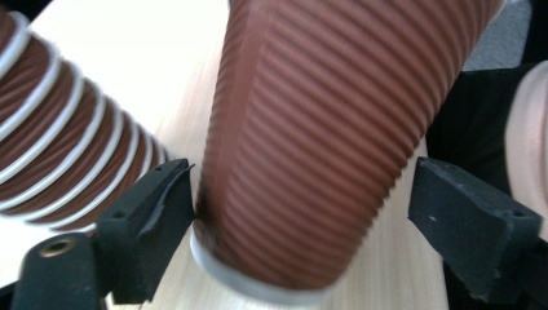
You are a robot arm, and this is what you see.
(1) Would you say point (424, 100) is behind point (210, 87), depth-wise, from the camera's view? Write 1 for yes and 0 for no.
Solution: 0
(2) distance from point (406, 94) to point (225, 221) (metres)?
Solution: 0.072 metres.
(3) Of the two, point (225, 221) and point (47, 127), which is closest to the camera?
Solution: Point (225, 221).
